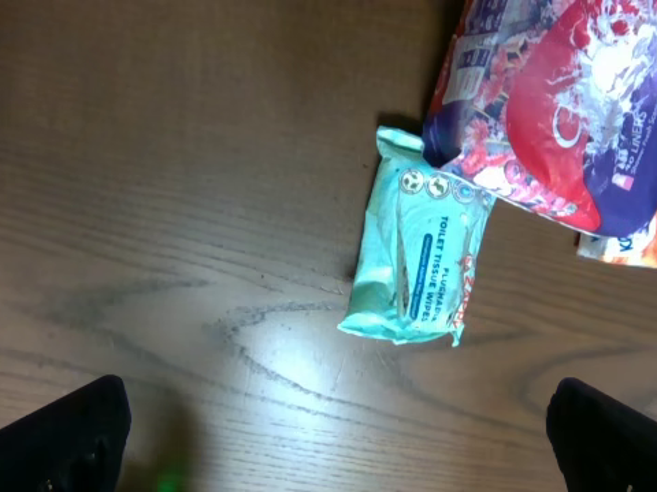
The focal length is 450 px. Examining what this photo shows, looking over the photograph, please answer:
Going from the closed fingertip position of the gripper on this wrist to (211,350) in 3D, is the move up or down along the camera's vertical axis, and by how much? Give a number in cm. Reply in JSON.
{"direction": "down", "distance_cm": 3.5}

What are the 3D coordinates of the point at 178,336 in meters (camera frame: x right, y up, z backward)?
(-0.098, -0.060, -0.292)

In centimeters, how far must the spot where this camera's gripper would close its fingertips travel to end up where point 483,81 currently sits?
16.5

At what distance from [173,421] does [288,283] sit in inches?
5.09

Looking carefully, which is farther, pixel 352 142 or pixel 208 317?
pixel 208 317

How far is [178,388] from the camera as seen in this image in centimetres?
30.1

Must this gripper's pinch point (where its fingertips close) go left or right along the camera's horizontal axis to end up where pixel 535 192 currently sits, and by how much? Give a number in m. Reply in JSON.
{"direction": "right", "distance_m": 0.098}

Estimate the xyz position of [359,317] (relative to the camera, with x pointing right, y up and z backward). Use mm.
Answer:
(18, -41, -257)

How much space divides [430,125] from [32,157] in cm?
22.7

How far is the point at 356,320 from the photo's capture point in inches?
10.14

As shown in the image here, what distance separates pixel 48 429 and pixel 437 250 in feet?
0.67

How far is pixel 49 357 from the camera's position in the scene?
0.29 meters

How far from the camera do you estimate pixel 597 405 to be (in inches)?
3.11

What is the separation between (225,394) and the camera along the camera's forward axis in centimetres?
30.4

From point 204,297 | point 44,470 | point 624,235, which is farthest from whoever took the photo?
point 204,297

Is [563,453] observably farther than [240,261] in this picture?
No

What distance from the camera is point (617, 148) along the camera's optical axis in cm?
20.6

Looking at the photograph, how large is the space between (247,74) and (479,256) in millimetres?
181

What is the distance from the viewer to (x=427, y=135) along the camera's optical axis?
0.772 feet

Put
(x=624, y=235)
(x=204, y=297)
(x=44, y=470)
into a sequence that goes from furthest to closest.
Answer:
(x=204, y=297)
(x=624, y=235)
(x=44, y=470)

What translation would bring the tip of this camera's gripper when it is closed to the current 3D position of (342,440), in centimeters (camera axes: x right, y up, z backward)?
(1.0, -10.6, -22.3)

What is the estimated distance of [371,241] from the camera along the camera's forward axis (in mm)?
262

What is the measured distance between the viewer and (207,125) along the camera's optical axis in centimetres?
25.9

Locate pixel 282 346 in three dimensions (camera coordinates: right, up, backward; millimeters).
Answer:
(-30, -67, -297)

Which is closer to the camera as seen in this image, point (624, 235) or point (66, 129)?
point (624, 235)

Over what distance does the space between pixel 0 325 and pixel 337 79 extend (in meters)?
0.26

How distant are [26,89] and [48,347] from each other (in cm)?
16.0
